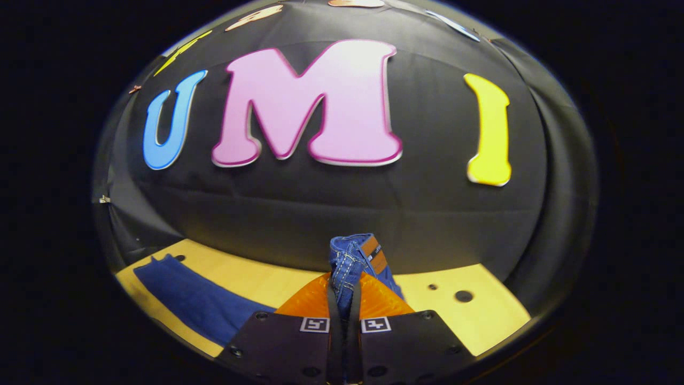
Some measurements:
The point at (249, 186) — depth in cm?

37.3

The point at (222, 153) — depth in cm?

35.1

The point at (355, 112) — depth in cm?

29.0

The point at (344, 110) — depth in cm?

28.8

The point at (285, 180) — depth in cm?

35.5

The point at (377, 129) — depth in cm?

30.1

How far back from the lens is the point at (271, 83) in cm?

27.0

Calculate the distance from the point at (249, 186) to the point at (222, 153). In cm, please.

13.3

